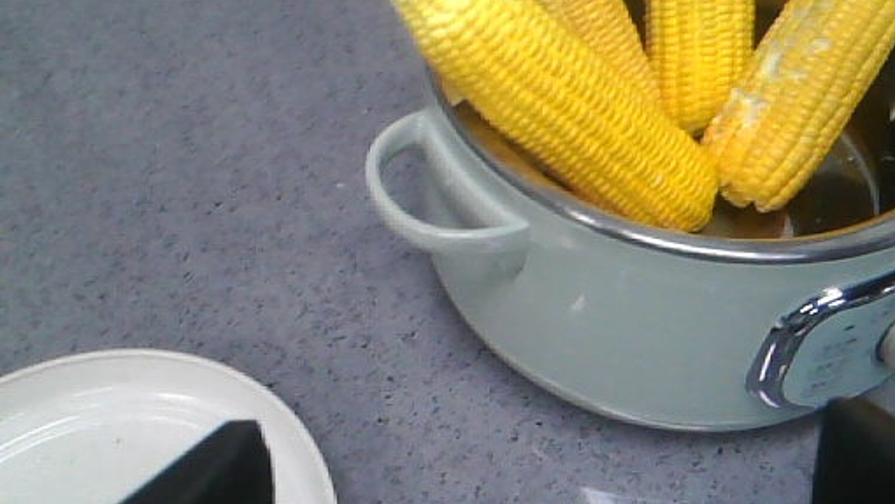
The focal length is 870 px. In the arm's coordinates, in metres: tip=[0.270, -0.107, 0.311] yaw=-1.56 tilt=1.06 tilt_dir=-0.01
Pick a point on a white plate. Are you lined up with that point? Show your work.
White plate: pixel (95, 424)
Where the gripper would land if lowered vertically: below the picture
Error right in the picture ≈ -0.176 m
Error up in the picture ≈ 0.124 m
Picture right, in the arm's axes = (cos(yaw), sin(yaw)) = (cos(-1.56), sin(-1.56)) = (0.011, -1.000)
Picture up, in the arm's axes = (-sin(yaw), cos(yaw)) = (1.000, 0.011)
Move = error right × picture right + error up × picture up = -0.176 × (0.011, -1.000) + 0.124 × (1.000, 0.011) = (0.122, 0.177) m
New position = tip + move = (0.270, -0.107) + (0.122, 0.177) = (0.392, 0.070) m
Distance to move = √(0.122² + 0.177²) = 0.215 m
Lined up (within 0.02 m)? 0.215 ≥ 0.02, so no
